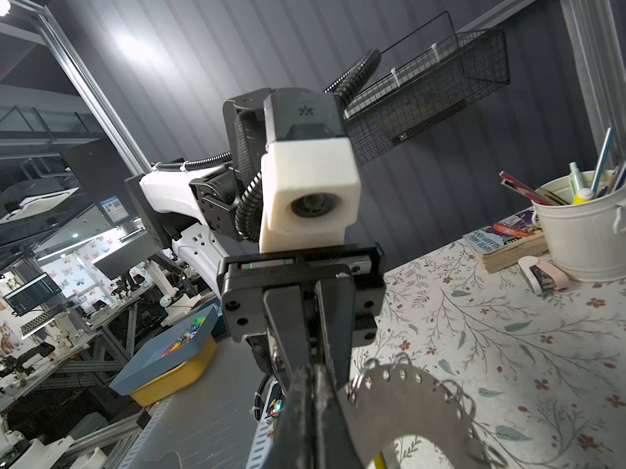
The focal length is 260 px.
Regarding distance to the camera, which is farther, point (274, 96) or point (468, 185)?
point (468, 185)

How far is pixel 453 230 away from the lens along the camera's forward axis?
68.7cm

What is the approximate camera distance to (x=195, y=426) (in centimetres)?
55.0

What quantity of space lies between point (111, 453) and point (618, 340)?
95.2cm

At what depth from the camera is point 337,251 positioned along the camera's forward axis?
161mm

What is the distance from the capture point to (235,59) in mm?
613

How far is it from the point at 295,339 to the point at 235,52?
68.1 cm

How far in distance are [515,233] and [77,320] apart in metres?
3.393

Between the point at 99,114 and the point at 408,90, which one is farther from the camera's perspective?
the point at 99,114

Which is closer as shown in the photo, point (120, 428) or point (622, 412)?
point (622, 412)

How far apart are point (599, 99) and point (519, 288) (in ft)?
1.557

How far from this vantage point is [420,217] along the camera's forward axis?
0.686 meters

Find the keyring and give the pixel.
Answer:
(411,405)

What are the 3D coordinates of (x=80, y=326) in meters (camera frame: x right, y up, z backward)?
(-2.210, -0.818, -2.520)

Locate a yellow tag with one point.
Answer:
[379, 461]

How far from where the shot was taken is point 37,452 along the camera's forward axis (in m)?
0.663

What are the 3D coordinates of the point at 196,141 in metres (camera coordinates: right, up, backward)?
(-0.304, 0.228, -0.681)

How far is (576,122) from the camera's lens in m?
0.587

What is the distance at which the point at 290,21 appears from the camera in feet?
1.895
